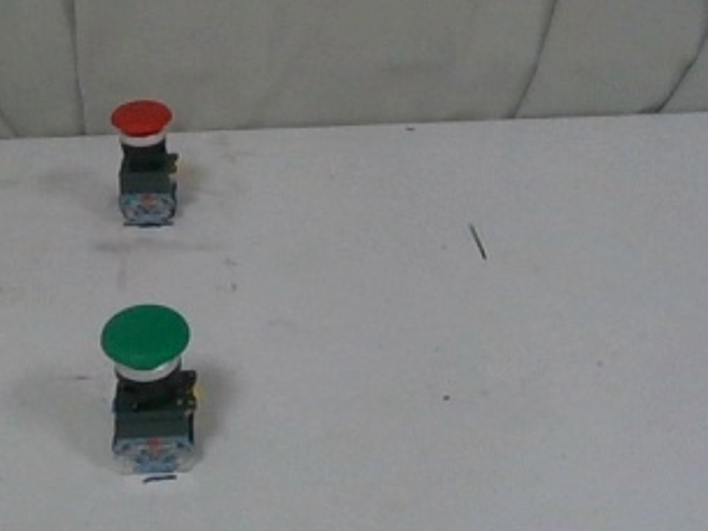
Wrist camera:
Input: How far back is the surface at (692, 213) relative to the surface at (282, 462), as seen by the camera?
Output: about 195 mm
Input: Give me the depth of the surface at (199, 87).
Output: about 669 mm
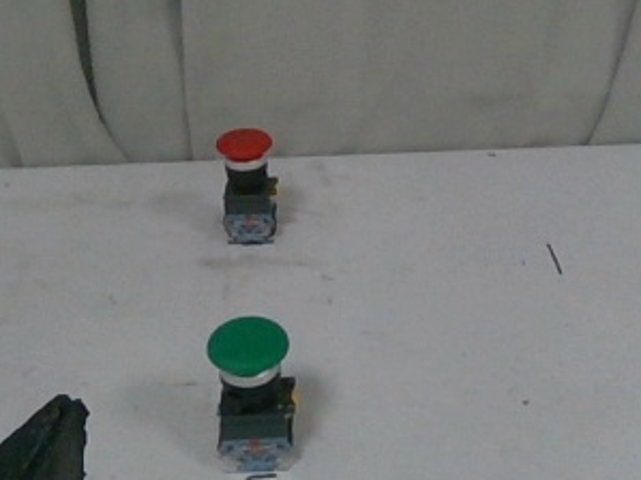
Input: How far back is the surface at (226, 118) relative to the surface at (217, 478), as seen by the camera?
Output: about 253 mm
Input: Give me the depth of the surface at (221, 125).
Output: about 687 mm
